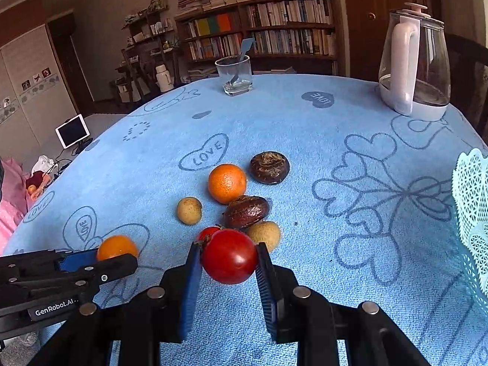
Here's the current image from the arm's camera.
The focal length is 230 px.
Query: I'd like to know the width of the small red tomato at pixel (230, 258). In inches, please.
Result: Approx. 1.0 inches
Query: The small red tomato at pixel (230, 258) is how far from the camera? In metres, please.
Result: Approx. 0.106 metres
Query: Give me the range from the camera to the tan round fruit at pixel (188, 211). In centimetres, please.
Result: Approx. 20.9 centimetres
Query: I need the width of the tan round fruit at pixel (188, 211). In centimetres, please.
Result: Approx. 2.4 centimetres
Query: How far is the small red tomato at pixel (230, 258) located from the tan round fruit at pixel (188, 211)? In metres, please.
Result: Approx. 0.110 metres
